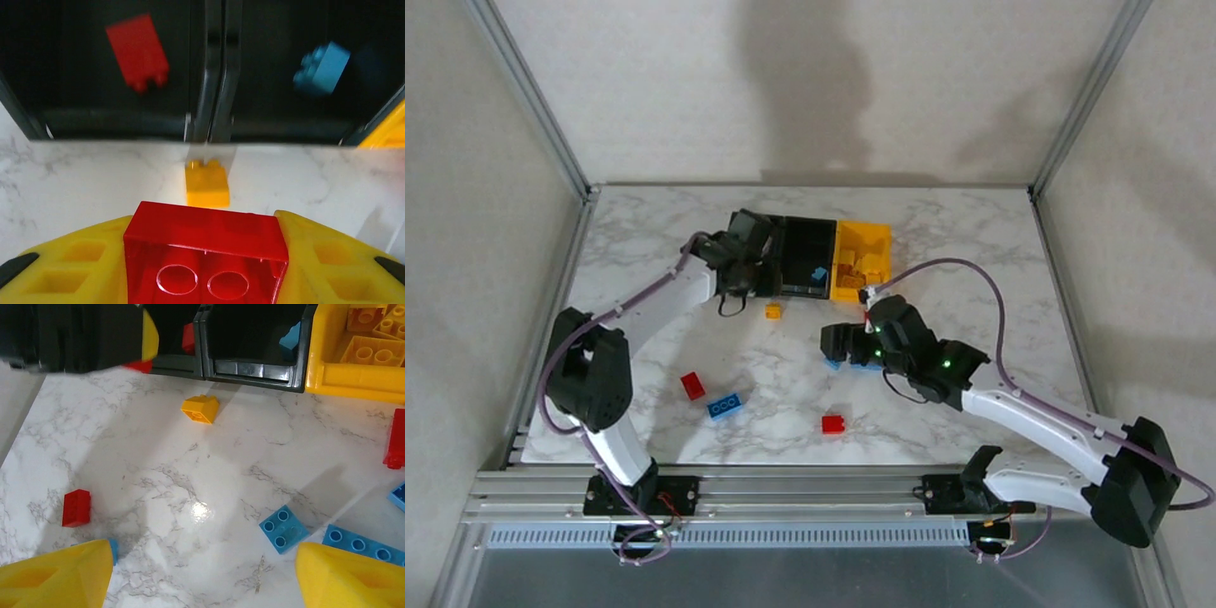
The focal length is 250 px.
Input: How far do I shift left or right to line up with the yellow bin at (379, 386) in cm?
Output: 14.9 to the right
Input: Would the gripper still be short of the yellow bin at (379, 386) after advancing 7.8 cm in the direction it points? Yes or no?
Output: Yes.
Input: In the wrist camera, up or down from the end effector centerline, how far is the yellow bin at (379, 386) in cm?
Output: 3.9 up
